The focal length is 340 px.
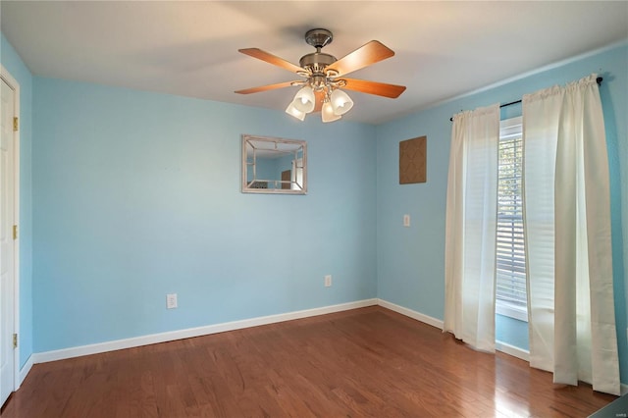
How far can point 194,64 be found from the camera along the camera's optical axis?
2.45 metres

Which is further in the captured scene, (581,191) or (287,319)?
(287,319)

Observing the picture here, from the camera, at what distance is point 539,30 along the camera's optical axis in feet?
6.55

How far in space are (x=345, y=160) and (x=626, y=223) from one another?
2.59 metres

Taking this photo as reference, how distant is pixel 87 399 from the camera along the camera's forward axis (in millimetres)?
2176

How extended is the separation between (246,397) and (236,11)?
231cm

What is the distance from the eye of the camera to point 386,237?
4160 millimetres

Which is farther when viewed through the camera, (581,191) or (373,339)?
(373,339)

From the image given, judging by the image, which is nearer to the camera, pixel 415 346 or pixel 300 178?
pixel 415 346

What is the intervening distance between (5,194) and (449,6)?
2849mm

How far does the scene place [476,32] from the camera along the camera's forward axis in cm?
202

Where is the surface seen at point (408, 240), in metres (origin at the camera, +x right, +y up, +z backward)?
(1.07, -0.36, -3.83)

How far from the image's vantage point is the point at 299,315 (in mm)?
3752

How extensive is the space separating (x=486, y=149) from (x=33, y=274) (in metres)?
3.81

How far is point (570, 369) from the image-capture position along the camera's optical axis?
229 centimetres

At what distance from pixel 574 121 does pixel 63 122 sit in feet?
12.6

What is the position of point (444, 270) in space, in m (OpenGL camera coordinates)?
(1.31, -0.62, -3.41)

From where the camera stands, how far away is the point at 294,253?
3750mm

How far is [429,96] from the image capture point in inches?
126

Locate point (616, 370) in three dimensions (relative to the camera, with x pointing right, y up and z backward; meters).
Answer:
(1.92, -1.02, -2.15)

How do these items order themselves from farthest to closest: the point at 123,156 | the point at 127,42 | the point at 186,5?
the point at 123,156, the point at 127,42, the point at 186,5

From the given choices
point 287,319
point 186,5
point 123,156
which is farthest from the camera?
point 287,319

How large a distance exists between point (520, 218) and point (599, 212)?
1.95 ft
